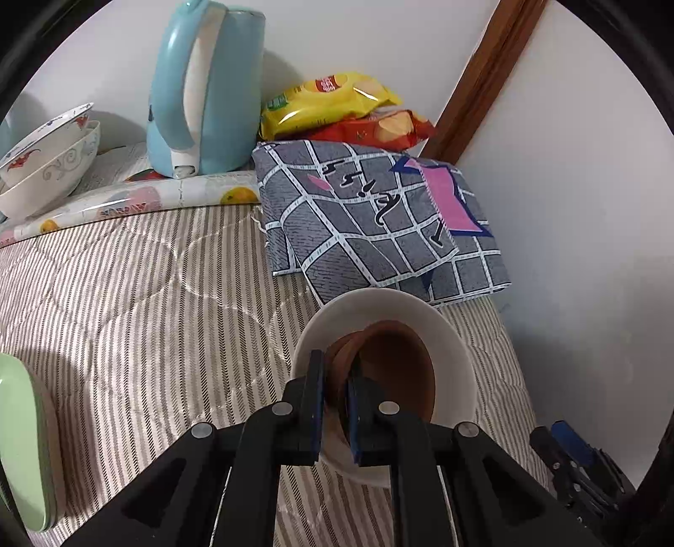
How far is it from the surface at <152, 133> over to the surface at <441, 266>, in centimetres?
about 34.9 centimetres
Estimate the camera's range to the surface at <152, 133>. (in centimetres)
about 19.0 centimetres
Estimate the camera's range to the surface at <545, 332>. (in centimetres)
about 30.3 centimetres
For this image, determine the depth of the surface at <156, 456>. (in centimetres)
about 11.6 centimetres
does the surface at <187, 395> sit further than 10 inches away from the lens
no
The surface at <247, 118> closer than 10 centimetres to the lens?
no
